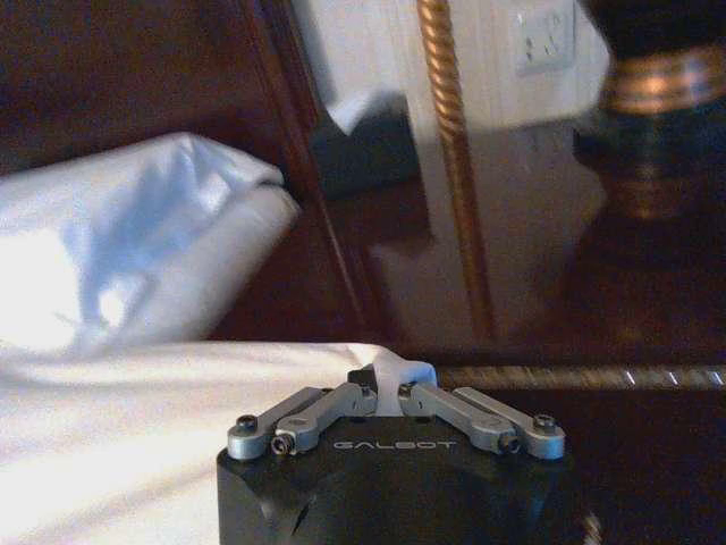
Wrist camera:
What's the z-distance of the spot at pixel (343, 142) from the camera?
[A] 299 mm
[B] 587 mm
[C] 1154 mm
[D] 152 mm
B
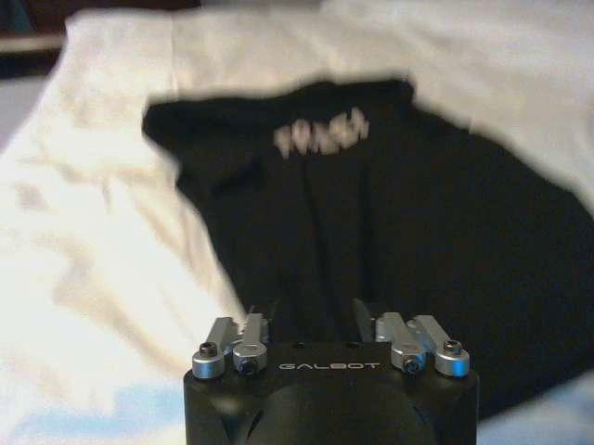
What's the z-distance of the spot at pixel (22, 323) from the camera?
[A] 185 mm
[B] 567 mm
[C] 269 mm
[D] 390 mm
C
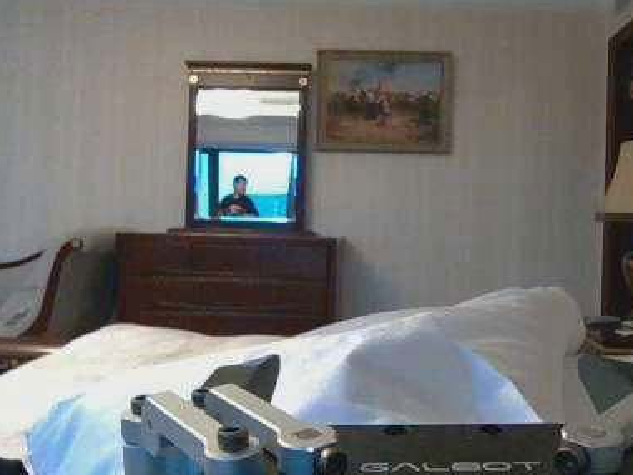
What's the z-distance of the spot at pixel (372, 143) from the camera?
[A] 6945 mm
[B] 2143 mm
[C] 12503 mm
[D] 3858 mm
D
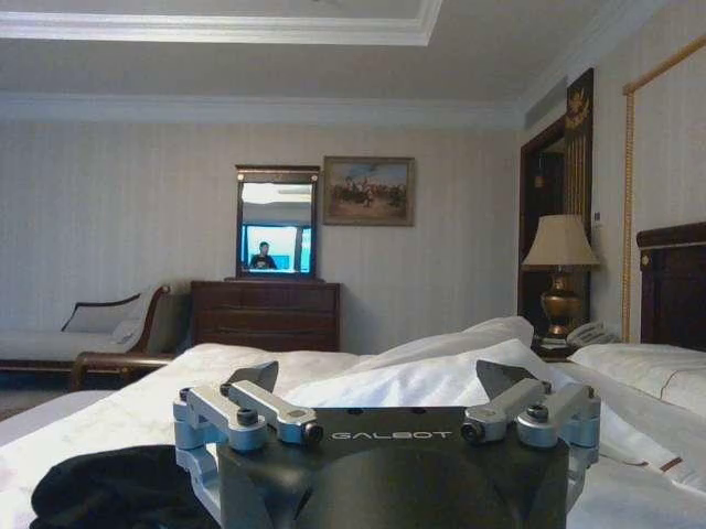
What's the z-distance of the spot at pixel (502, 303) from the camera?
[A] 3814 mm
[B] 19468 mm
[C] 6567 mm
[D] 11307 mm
A
